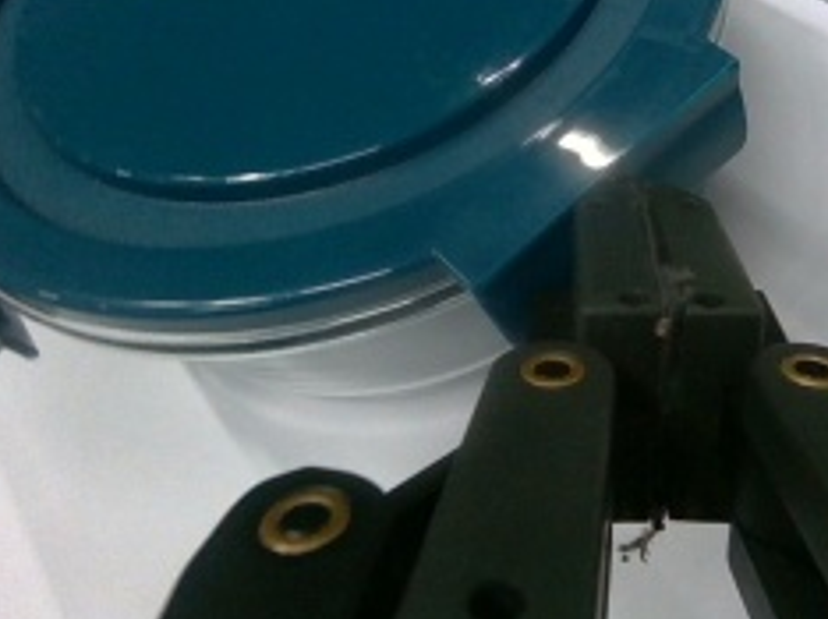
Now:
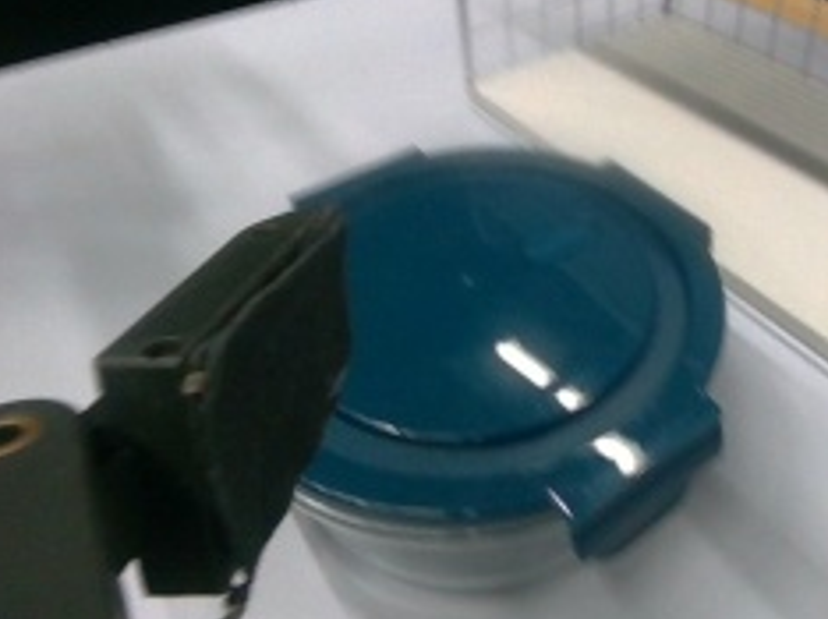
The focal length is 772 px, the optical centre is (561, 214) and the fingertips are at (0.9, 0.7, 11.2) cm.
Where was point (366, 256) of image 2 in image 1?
out of view
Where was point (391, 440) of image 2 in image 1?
[180, 199]
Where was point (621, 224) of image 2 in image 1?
out of view
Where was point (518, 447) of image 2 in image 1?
[394, 172]
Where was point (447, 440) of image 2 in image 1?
[271, 182]
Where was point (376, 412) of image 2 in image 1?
[154, 161]
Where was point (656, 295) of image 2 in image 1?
out of view
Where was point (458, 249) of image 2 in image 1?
out of view
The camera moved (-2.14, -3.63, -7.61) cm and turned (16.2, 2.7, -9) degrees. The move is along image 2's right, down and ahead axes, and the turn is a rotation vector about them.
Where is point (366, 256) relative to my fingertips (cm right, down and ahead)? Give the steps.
Same point in image 1: out of view, so can't triangulate
Estimated depth ≈ 23.5 cm
Right of the camera = (x - centre x) × depth / focal length = (366 - 561) × 23.5 / 772 = -5.9 cm
Down from the camera = (y - centre y) × depth / focal length = (256 - 214) × 23.5 / 772 = 1.3 cm
Offset = (right, down, depth) - fingertips = (-5.9, 1.3, 23.5) - (0.9, 0.7, 11.2) = (-6.8, 0.6, 12.3) cm
Between the fingers? no
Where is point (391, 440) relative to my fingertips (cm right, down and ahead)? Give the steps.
Same point in image 1: (180, 199)
Lens distortion: small
Corrected for the turn = (180, 199) rotated by (-16.2, -2.7, 9) degrees = (113, 357)
Parallax in x = 113 - 391 = -278 px
Pixels from centre = 113 - 561 = -448 px
Depth = (focal length × move right - pixels from centre × move ahead) / parallax = (772 × (-2.14) - (-448) × (-7.61)) / (-278) = (-1652.08 - 3409.28) / (-278) = -5061.36 / (-278) = 18.2 cm
Right of the camera = (x - centre x) × depth / focal length = (391 - 561) × 18.2 / 772 = -4.0 cm
Down from the camera = (y - centre y) × depth / focal length = (440 - 214) × 18.2 / 772 = 5.3 cm
Offset = (right, down, depth) - fingertips = (-4.0, 5.3, 18.2) - (0.9, 0.7, 11.2) = (-4.9, 4.6, 7.0) cm
Between the fingers? no
